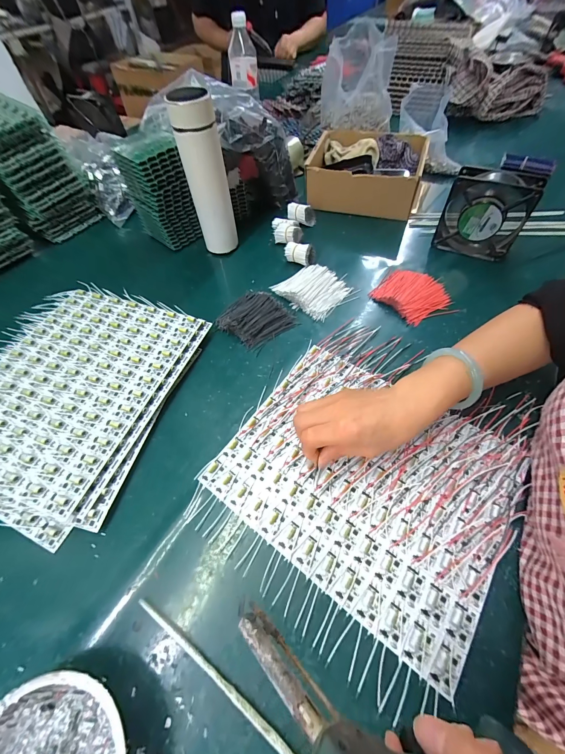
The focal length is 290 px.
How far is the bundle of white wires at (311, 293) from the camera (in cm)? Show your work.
Endpoints: (272, 286), (323, 321)
Physical size: about 10.4 cm
Size in the image = sqrt((323 - 272)^2 + (321 - 286)^2) = 62 px
Depth = focal length * physical size / size in the image = 290 * 10.4 / 62 = 48.6 cm
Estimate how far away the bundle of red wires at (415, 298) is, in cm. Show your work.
Endpoints: (388, 275), (441, 310)
Physical size: about 10.3 cm
Size in the image = sqrt((441 - 388)^2 + (310 - 275)^2) = 64 px
Depth = focal length * physical size / size in the image = 290 * 10.3 / 64 = 46.7 cm
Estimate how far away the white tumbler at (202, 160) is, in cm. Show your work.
Endpoints: (183, 87), (225, 254)
Physical size: about 28.5 cm
Size in the image = sqrt((225 - 183)^2 + (254 - 87)^2) = 172 px
Depth = focal length * physical size / size in the image = 290 * 28.5 / 172 = 48.1 cm
